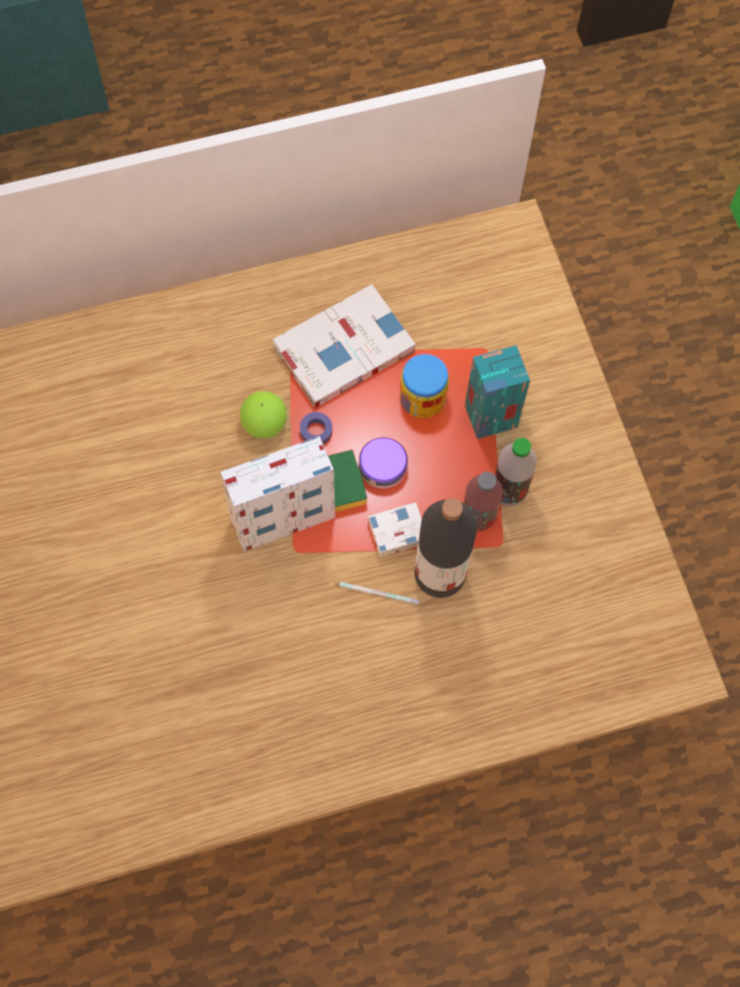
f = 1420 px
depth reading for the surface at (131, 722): 2.3 metres
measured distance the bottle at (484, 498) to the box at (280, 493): 0.3 metres
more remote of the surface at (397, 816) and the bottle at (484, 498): the surface at (397, 816)
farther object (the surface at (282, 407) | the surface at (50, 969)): the surface at (50, 969)
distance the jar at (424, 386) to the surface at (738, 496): 1.2 metres
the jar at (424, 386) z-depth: 2.4 metres
